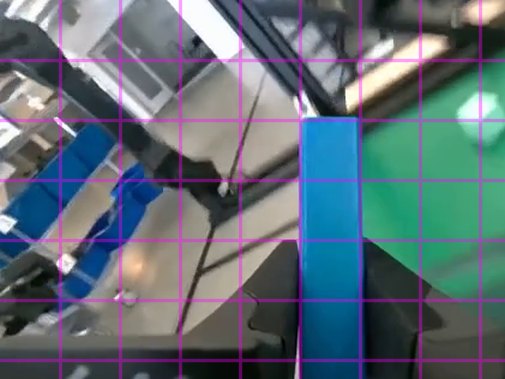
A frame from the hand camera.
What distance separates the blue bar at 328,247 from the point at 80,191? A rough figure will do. 3.2 meters.
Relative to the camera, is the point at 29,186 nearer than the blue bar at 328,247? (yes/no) No.
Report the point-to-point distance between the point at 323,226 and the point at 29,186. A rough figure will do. 3.1 meters.
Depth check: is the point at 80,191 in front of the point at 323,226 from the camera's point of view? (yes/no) No.
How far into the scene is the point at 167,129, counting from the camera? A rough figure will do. 5.2 meters.
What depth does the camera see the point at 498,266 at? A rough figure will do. 0.3 meters.
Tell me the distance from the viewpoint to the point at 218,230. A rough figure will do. 2.7 meters.
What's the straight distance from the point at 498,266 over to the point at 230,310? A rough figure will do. 0.3 meters.
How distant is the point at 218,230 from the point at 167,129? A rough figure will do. 2.8 meters.
